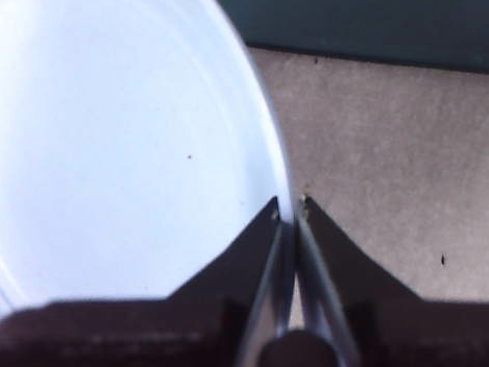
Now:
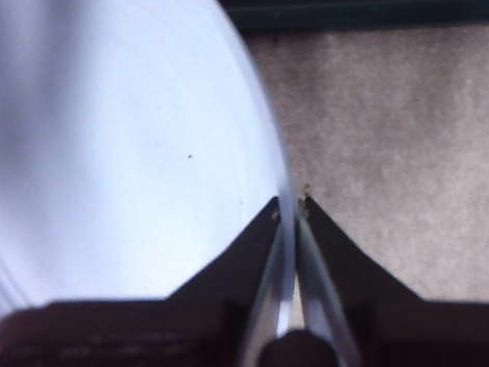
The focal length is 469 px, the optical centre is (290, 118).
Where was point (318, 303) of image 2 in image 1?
on the gripper
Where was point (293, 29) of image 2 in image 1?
[330, 54]
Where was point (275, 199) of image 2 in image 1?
on the gripper
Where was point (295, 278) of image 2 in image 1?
on the gripper
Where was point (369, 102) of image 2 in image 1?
[373, 105]
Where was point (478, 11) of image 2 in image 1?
[448, 60]
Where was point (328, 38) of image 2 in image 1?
[353, 63]
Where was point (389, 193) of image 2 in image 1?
[376, 164]
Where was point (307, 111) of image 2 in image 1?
[329, 106]
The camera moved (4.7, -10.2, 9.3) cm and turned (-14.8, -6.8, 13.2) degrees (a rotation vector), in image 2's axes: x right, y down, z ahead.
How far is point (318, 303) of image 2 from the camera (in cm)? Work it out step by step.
Match in image 1: it moves with the camera, so can't triangulate
Depth ≈ 9.5 cm
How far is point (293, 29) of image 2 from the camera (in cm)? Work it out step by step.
Match in image 1: (330, 54)
Lens distortion: small
Corrected for the turn = (330, 54) rotated by (14.8, 6.8, -13.2) degrees = (360, -93)
Shift in y = -93 − 29 = -122 px
Pixels from centre = -93 − 118 = -211 px
Depth = (focal length × move down − pixels from centre × move ahead) / shift = (469 × (-10.2) − (-211) × 9.3) / (-122) = (-4783.8 − (-1962.3)) / (-122) = -2821.5 / (-122) = 23.1 cm
